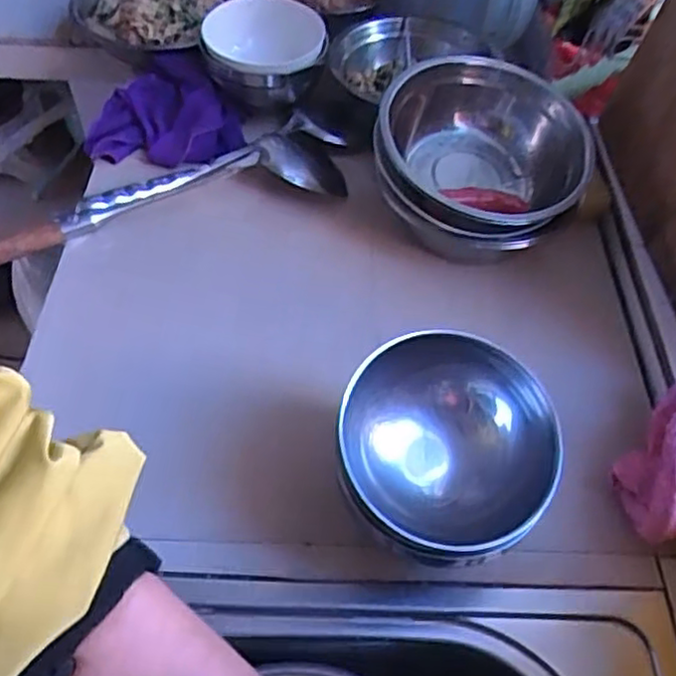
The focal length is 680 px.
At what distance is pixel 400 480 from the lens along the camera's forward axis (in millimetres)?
444

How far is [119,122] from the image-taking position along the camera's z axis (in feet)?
2.49

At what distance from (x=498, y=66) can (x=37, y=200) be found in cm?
87.4

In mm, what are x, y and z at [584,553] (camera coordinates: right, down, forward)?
(173, 152, 478)

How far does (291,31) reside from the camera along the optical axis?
800mm

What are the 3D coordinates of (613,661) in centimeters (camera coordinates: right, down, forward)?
(17.8, 20.9, 43.8)

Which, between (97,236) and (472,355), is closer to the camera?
(472,355)

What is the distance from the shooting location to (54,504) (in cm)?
27.3

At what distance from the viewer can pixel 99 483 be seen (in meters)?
0.29

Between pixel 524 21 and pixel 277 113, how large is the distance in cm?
31.2

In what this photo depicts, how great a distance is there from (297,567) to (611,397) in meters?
0.31

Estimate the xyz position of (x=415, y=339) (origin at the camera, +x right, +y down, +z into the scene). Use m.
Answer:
(0.050, 0.001, 0.440)

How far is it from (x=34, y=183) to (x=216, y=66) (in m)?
0.59

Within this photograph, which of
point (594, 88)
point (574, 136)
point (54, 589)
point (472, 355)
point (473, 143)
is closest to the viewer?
point (54, 589)

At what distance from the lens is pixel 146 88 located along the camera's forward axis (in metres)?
0.77

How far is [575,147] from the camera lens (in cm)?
59.7

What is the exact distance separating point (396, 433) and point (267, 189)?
0.33 meters

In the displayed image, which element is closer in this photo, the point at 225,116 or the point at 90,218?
the point at 90,218

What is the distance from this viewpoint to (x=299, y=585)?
458 mm

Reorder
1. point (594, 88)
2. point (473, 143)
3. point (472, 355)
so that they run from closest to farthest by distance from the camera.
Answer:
point (472, 355) < point (473, 143) < point (594, 88)

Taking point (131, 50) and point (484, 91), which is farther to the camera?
point (131, 50)

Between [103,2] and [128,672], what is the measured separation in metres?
0.84

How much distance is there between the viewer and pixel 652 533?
1.470ft
